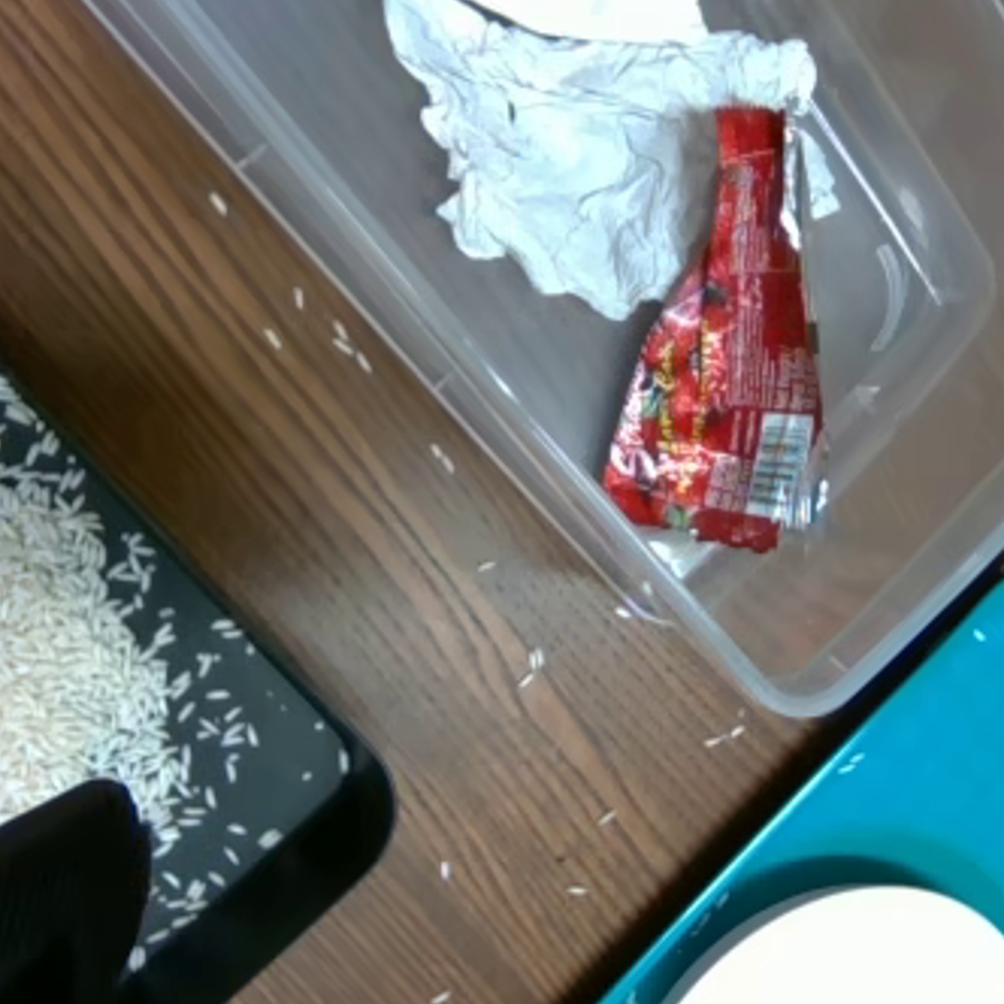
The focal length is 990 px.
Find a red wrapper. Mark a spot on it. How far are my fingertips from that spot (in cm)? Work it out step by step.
Where the fingertips would meet: pixel (606, 838), depth ~ 9.5 cm
Red wrapper: pixel (718, 430), depth ~ 31.4 cm
Forward = object depth - fingertip depth = 31.4 - 9.5 = 21.9 cm
Right of the fingertips ~ 3.3 cm
Down from the fingertips ~ -5.3 cm
Straight-line distance = sqrt(forward**2 + right**2 + down**2) = sqrt(21.9**2 + 3.3**2 + (-5.3)**2) = 22.8 cm
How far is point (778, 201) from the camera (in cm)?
28.5
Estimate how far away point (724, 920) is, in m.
0.36
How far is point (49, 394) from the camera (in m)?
0.27
